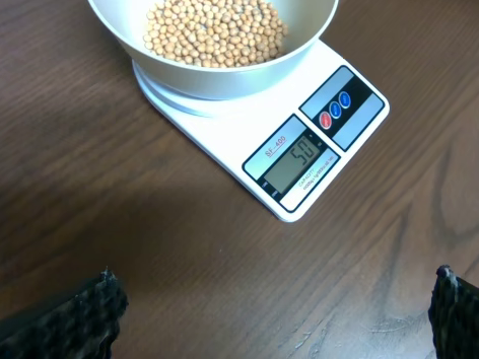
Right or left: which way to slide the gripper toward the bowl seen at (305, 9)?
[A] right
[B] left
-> [A]
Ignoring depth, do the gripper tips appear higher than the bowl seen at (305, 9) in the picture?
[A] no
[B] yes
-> [A]
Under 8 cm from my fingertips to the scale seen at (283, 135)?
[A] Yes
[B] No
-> [B]
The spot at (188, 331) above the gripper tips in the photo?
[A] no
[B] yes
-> [A]
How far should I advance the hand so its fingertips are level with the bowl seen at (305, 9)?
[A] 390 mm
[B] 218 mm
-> [B]
